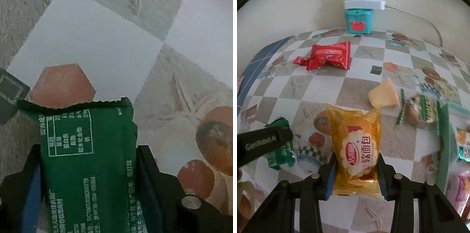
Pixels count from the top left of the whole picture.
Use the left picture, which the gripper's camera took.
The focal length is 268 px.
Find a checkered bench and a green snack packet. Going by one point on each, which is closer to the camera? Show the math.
Checkered bench: pixel (11, 3), depth ≈ 13.8 cm
Green snack packet: pixel (89, 186), depth ≈ 10.2 cm
Comparison: 10.2 < 13.8
Closer to the camera: green snack packet
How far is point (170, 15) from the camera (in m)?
0.149
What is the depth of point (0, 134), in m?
0.126
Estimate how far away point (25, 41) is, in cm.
13.6
